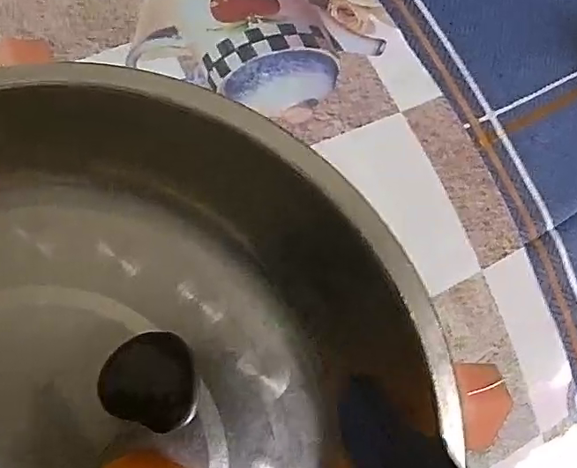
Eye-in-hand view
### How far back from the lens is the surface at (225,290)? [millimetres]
That's 162 mm.

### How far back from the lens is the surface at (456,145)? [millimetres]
That's 191 mm.

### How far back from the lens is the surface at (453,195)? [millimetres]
That's 185 mm.

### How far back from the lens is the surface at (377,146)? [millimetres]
That's 185 mm.

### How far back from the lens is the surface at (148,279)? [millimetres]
That's 159 mm.

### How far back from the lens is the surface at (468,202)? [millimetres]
That's 185 mm.

